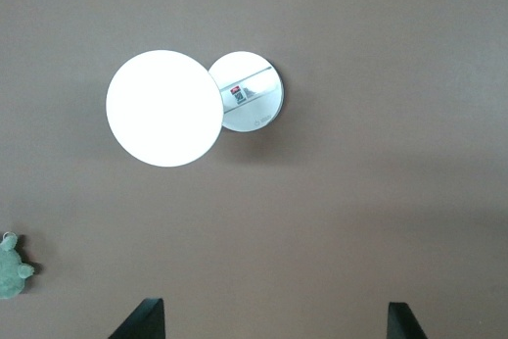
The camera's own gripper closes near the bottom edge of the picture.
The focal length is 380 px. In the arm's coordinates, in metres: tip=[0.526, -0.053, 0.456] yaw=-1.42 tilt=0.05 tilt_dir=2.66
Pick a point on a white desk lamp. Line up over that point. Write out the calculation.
White desk lamp: at (167, 107)
Spot straight below the gripper: (302, 182)
Offset right in the image ≈ -0.130 m
Offset up in the image ≈ 0.110 m
Image right, in the arm's axes = (cos(yaw), sin(yaw)) = (cos(-1.42), sin(-1.42)) = (0.150, -0.989)
Image up, in the arm's axes = (-sin(yaw), cos(yaw)) = (0.989, 0.150)
Move = offset right × image right + offset up × image up = -0.130 × (0.150, -0.989) + 0.110 × (0.989, 0.150) = (0.089, 0.145) m
Target = tip + move = (0.526, -0.053) + (0.089, 0.145) = (0.615, 0.092) m
Distance to move = √(0.089² + 0.145²) = 0.170 m
Lined up already (within 0.02 m)? 0.170 ≥ 0.02, so no
